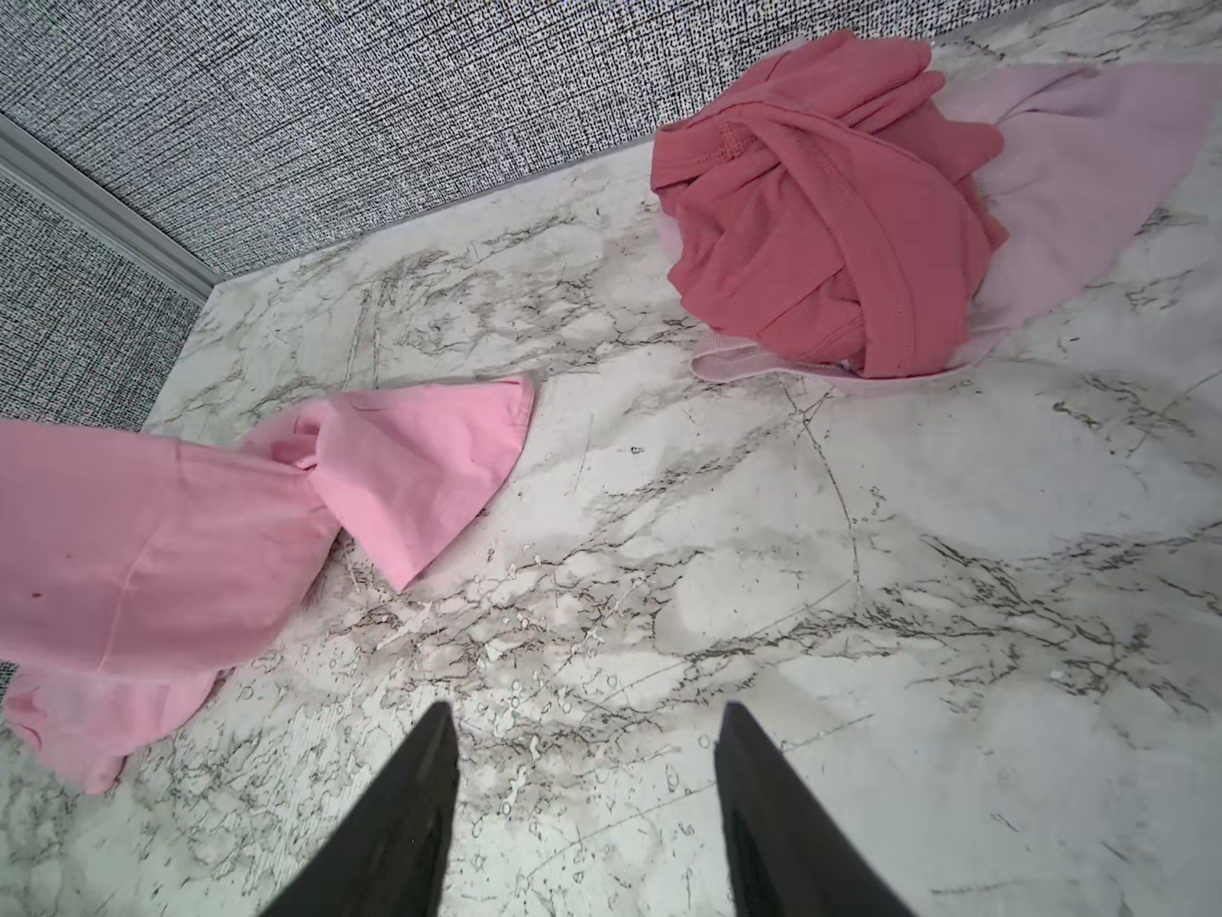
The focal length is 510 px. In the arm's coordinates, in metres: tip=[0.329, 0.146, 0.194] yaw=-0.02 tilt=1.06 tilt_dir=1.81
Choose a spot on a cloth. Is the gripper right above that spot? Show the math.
Cloth: pixel (108, 558)
Spot straight below the gripper: (747, 754)
Gap right in the image ≈ -0.315 m
Gap up in the image ≈ 0.092 m
Image right, in the arm's axes = (cos(yaw), sin(yaw)) = (cos(-0.02), sin(-0.02)) = (1.000, -0.020)
Image up, in the arm's axes = (-sin(yaw), cos(yaw)) = (0.020, 1.000)
Move = gap right × image right + gap up × image up = -0.315 × (1.000, -0.020) + 0.092 × (0.020, 1.000) = (-0.313, 0.098) m
New position = tip + move = (0.329, 0.146) + (-0.313, 0.098) = (0.016, 0.244) m
Length of the move = √((-0.313)² + 0.098²) = 0.328 m
Lined up (within 0.02 m)? 0.328 ≥ 0.02, so no
